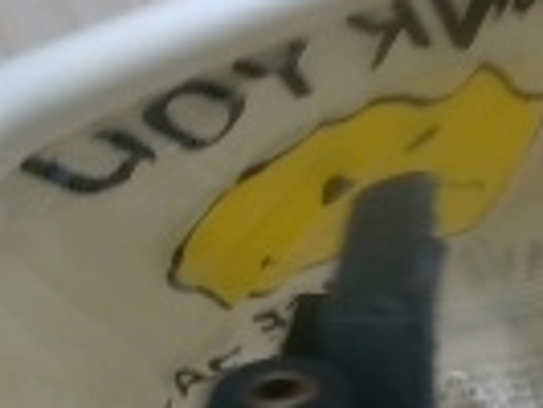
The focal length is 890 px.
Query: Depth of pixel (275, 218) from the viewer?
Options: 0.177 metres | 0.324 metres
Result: 0.177 metres
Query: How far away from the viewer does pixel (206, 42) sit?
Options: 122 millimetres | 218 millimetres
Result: 122 millimetres
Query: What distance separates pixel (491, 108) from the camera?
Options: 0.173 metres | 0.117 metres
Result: 0.173 metres
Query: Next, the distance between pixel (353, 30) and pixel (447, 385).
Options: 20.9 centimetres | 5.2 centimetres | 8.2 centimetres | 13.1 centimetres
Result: 13.1 centimetres
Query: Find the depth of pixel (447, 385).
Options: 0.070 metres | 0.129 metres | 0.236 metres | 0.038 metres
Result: 0.236 metres
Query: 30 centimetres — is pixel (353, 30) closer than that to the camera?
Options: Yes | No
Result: Yes
